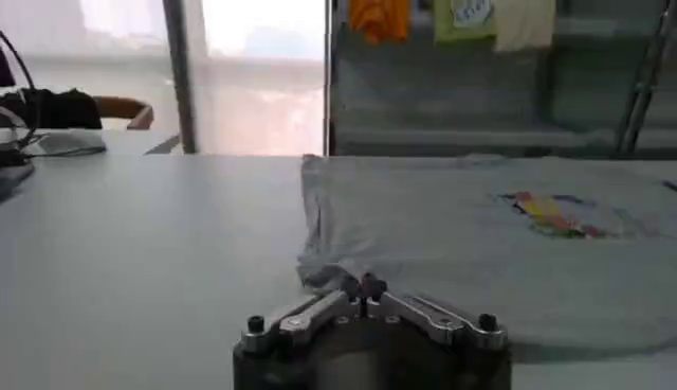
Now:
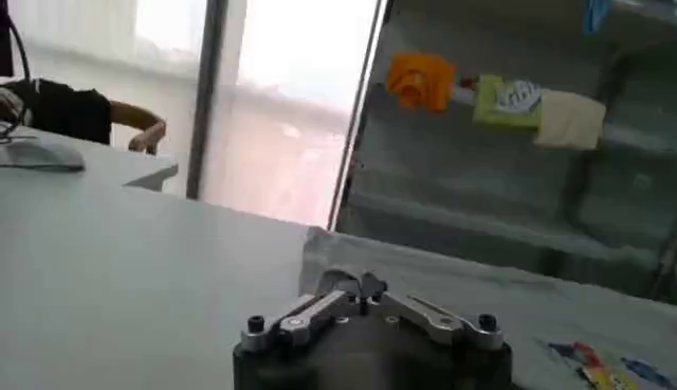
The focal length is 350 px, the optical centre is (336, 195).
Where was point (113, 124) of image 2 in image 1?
[102, 119]
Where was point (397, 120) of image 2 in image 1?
[367, 57]
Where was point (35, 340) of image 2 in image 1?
[135, 243]
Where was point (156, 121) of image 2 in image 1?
[141, 106]
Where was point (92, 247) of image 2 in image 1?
[141, 194]
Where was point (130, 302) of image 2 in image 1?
[185, 218]
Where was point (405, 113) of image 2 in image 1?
[374, 49]
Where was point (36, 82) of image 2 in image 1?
[19, 92]
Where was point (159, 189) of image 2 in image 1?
[168, 153]
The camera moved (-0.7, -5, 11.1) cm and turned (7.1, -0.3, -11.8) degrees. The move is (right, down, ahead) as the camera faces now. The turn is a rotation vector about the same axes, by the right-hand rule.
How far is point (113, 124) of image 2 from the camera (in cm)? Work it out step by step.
Same point in image 1: (102, 119)
Lens distortion: small
Corrected for the turn = (102, 119) rotated by (-7.1, 0.3, 11.8) degrees = (126, 119)
Parallax in x = 126 − 113 = 13 px
Pixels from centre = 126 − 336 = -210 px
Depth = (focal length × move right − pixels from centre × move ahead) / parallax = (350 × (-0.7) − (-210) × 11.1) / 13 = (-245 − (-2331)) / 13 = 2086 / 13 = 160.5 cm
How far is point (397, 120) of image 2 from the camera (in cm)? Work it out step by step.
Same point in image 1: (367, 57)
Lens distortion: small
Corrected for the turn = (367, 57) rotated by (-7.1, 0.3, 11.8) degrees = (390, 114)
Parallax in x = 390 − 397 = -7 px, too small to triangulate
Estimated depth ≈ 137.3 cm
